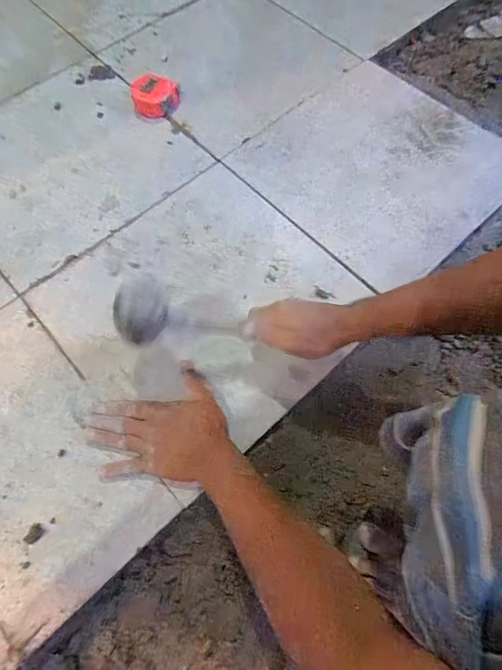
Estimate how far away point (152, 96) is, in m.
0.68
